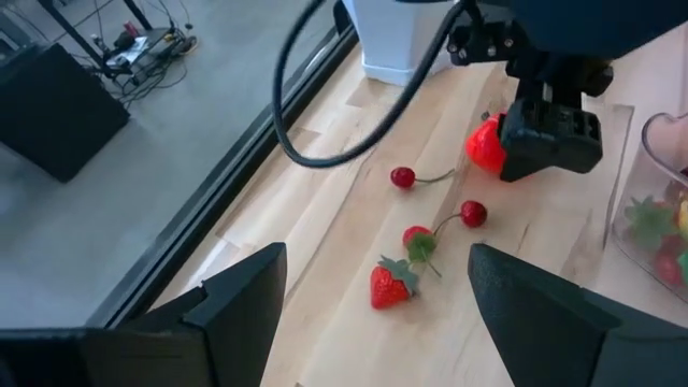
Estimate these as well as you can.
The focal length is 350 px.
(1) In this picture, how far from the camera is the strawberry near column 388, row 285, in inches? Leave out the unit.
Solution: 10.7
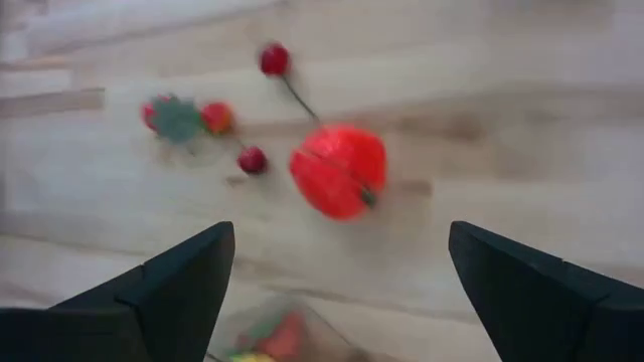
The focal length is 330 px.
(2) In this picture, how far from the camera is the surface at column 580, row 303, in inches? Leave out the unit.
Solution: 2.4
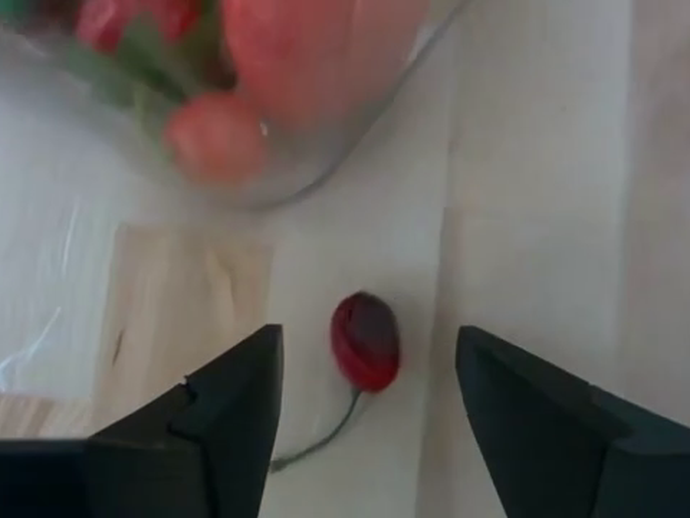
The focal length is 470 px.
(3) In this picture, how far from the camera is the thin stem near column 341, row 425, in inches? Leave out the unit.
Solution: 4.7
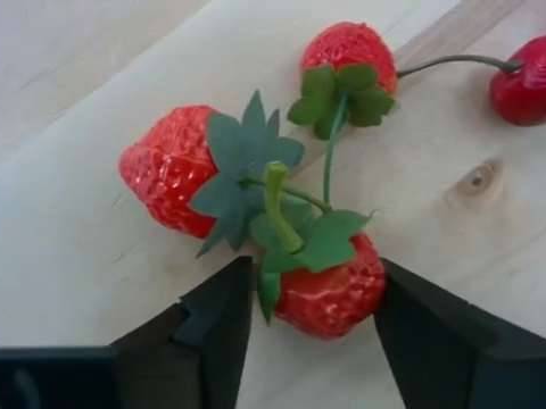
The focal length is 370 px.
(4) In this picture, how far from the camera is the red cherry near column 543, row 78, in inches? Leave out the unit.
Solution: 3.8
